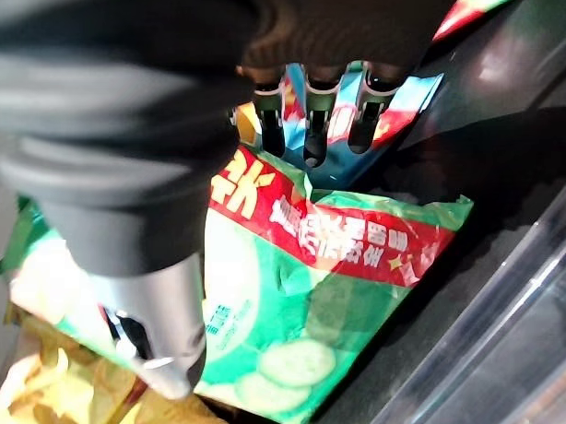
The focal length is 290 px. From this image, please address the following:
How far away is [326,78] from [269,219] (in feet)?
0.222

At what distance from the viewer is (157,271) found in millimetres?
65

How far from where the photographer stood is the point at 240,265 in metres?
0.142

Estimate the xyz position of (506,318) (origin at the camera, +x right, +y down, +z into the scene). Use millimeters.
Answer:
(88, 42, 117)

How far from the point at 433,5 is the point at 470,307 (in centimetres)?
11.9

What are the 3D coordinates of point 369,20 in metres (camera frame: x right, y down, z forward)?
(0.020, -0.044, 0.070)

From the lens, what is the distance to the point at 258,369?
0.479ft

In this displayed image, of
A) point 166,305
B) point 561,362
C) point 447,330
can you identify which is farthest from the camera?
point 447,330

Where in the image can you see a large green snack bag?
(341, 265)

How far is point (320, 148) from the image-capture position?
0.571 ft

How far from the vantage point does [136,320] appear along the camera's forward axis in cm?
6.9

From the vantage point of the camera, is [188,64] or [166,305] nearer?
[188,64]

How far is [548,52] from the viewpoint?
0.471 ft

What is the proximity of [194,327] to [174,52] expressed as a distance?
6.7cm

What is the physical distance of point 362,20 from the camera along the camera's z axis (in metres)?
0.070

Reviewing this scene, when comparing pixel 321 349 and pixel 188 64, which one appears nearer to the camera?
pixel 188 64

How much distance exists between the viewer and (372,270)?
0.145m
